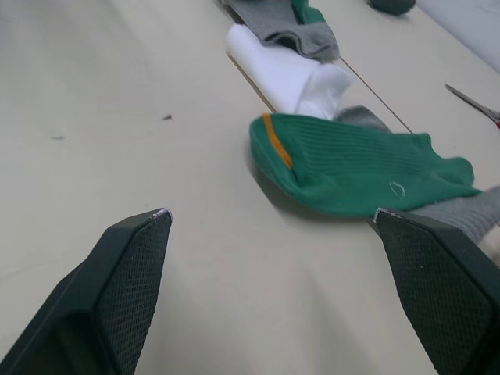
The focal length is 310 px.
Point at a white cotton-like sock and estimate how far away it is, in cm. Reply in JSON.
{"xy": [280, 72], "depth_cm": 23.1}
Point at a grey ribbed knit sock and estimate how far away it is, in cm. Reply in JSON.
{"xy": [474, 215], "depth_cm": 17.2}
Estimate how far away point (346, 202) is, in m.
0.184
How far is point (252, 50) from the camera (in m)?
0.240
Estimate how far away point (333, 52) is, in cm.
27.8
